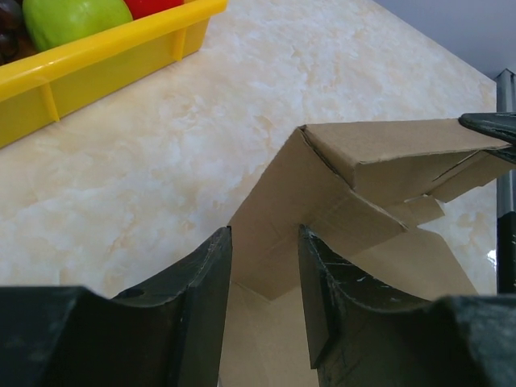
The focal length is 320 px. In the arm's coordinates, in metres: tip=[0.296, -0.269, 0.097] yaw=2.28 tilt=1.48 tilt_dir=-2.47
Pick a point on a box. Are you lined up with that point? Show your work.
Box: at (334, 167)
Where the gripper would land if lowered vertically: (227, 287)
Gap right in the picture ≈ 0.013 m
Gap up in the picture ≈ 0.006 m
Picture right, in the arm's axes = (cos(yaw), sin(yaw)) = (cos(2.28), sin(2.28)) = (-0.651, 0.759)
Picture up, in the arm's axes = (-sin(yaw), cos(yaw)) = (-0.759, -0.651)
Move = gap right × picture right + gap up × picture up = 0.013 × (-0.651, 0.759) + 0.006 × (-0.759, -0.651) = (-0.013, 0.006) m
New position = tip + move = (0.296, -0.269) + (-0.013, 0.006) = (0.283, -0.263) m
Length of the move = √((-0.013)² + 0.006²) = 0.014 m
Lined up (within 0.02 m)? 0.014 < 0.02, so yes
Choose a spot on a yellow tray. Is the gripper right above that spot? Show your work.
Yellow tray: at (47, 85)
Where the gripper would land if lowered vertically: (227, 287)
Gap right in the picture ≈ -0.132 m
Gap up in the picture ≈ 0.095 m
Picture right, in the arm's axes = (cos(yaw), sin(yaw)) = (cos(2.28), sin(2.28)) = (-0.651, 0.759)
Picture up, in the arm's axes = (-sin(yaw), cos(yaw)) = (-0.759, -0.651)
Move = gap right × picture right + gap up × picture up = -0.132 × (-0.651, 0.759) + 0.095 × (-0.759, -0.651) = (0.014, -0.162) m
New position = tip + move = (0.296, -0.269) + (0.014, -0.162) = (0.310, -0.431) m
Length of the move = √(0.014² + (-0.162)²) = 0.163 m
Lined up (within 0.02 m)? 0.163 ≥ 0.02, so no
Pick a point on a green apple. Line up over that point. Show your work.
Green apple: at (56, 23)
Where the gripper would land if lowered vertically: (227, 287)
Gap right in the picture ≈ -0.140 m
Gap up in the picture ≈ 0.141 m
Picture right, in the arm's axes = (cos(yaw), sin(yaw)) = (cos(2.28), sin(2.28)) = (-0.651, 0.759)
Picture up, in the arm's axes = (-sin(yaw), cos(yaw)) = (-0.759, -0.651)
Move = gap right × picture right + gap up × picture up = -0.140 × (-0.651, 0.759) + 0.141 × (-0.759, -0.651) = (-0.016, -0.198) m
New position = tip + move = (0.296, -0.269) + (-0.016, -0.198) = (0.280, -0.467) m
Length of the move = √((-0.016)² + (-0.198)²) = 0.199 m
Lined up before moving (within 0.02 m)? 0.199 ≥ 0.02, so no
